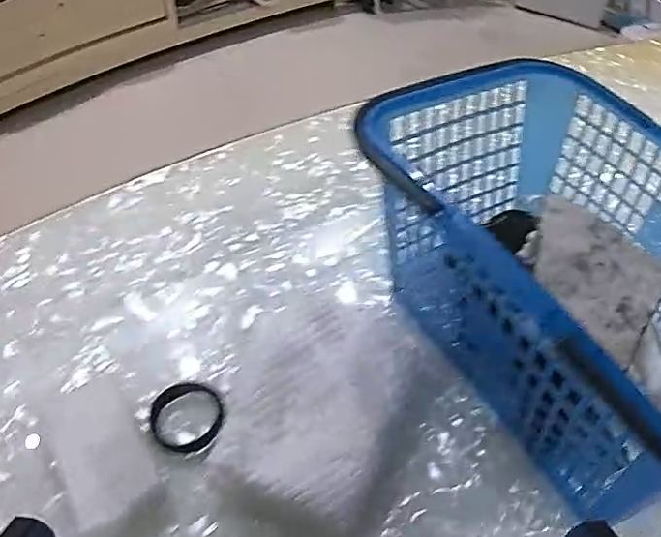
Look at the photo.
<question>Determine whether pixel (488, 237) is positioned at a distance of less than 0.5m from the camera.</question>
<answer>yes</answer>
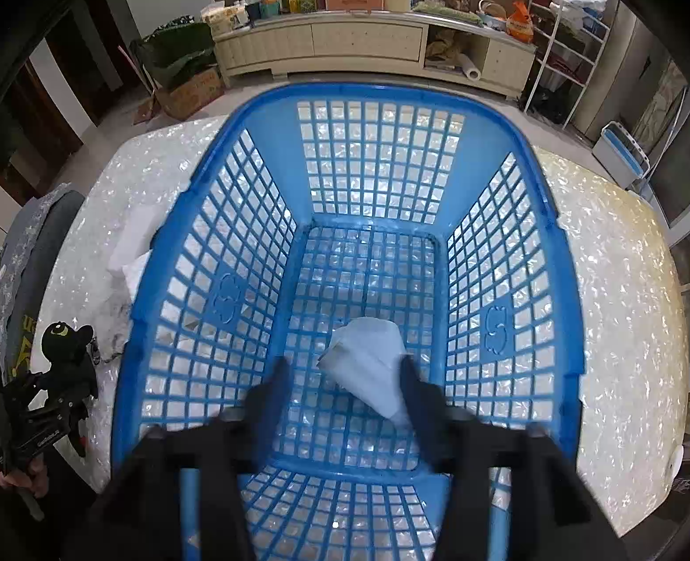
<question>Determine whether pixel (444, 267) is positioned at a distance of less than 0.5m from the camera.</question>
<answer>yes</answer>
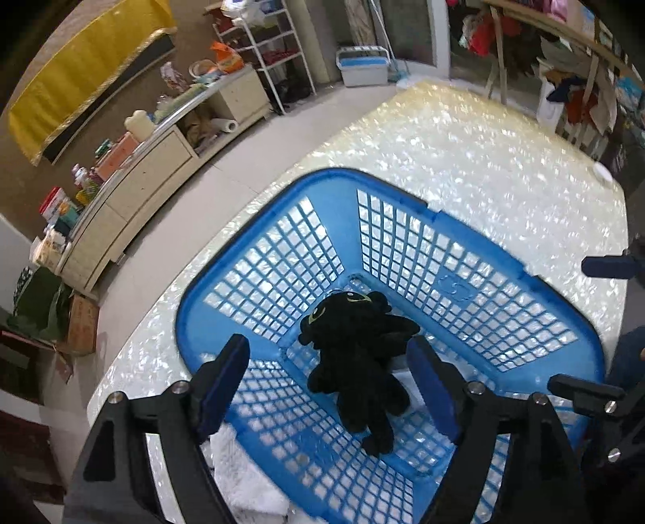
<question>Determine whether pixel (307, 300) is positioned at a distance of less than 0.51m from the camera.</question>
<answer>yes</answer>
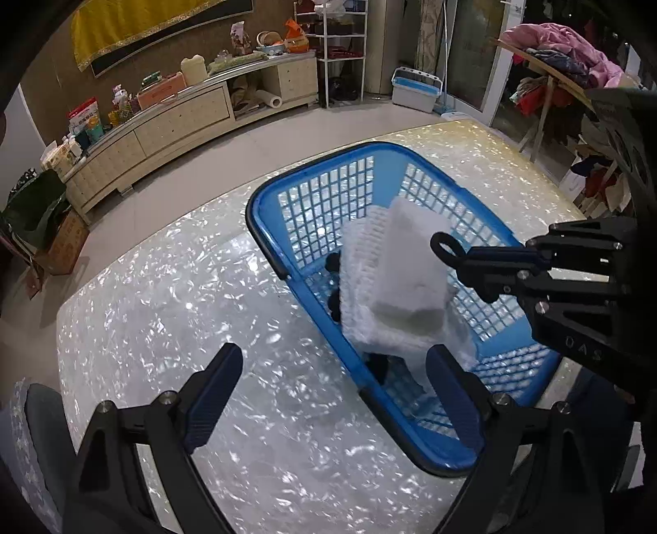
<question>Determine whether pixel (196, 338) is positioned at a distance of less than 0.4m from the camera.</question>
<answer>yes</answer>
